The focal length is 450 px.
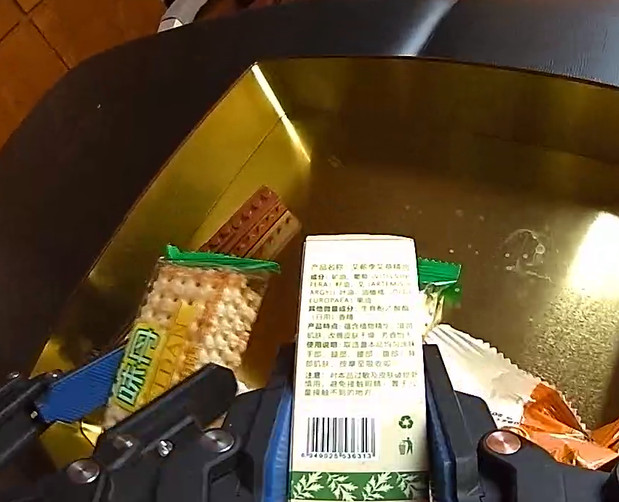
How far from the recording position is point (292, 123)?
315 mm

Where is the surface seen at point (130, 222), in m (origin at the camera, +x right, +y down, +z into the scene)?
(-0.105, -0.016, 0.249)

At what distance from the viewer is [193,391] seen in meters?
0.132

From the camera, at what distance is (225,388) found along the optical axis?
142 mm

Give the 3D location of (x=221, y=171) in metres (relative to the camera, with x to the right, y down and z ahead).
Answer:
(-0.060, -0.053, 0.294)

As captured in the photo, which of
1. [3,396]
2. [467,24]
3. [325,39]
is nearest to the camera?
[3,396]

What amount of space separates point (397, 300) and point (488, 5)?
1.112 feet

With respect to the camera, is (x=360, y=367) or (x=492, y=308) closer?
(x=360, y=367)

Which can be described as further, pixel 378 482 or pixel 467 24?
pixel 467 24

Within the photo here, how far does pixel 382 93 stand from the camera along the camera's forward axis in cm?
25.2

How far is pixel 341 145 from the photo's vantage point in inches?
11.22

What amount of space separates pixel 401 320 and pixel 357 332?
0.42 inches

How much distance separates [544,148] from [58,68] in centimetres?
119.2

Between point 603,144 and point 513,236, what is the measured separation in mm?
69

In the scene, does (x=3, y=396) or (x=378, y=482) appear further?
(x=3, y=396)

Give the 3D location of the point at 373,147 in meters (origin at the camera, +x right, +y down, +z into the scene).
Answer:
(0.039, -0.064, 0.270)

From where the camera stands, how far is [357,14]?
0.398m

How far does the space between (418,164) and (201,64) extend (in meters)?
0.347

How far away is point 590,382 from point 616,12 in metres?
0.300

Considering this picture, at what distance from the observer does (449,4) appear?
0.347m

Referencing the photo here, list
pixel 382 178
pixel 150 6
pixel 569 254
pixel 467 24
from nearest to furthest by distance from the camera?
1. pixel 569 254
2. pixel 382 178
3. pixel 467 24
4. pixel 150 6

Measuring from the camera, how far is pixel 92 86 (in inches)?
25.83

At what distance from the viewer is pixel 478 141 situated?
0.236 metres
